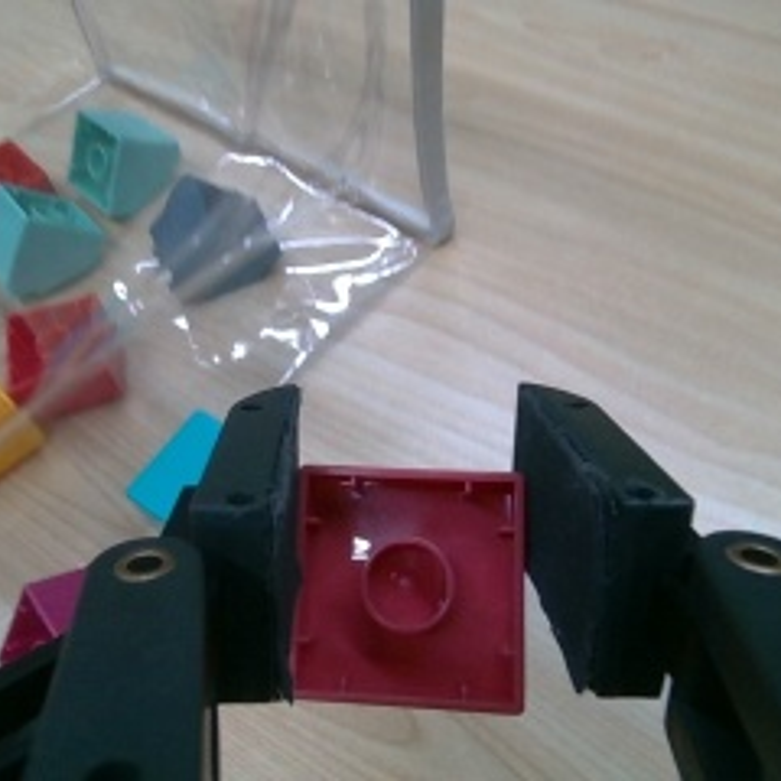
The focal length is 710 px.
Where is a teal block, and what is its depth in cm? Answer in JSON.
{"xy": [125, 154], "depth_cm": 27.1}
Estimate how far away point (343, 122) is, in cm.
31.1
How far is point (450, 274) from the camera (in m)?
0.261
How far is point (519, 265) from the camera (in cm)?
26.1
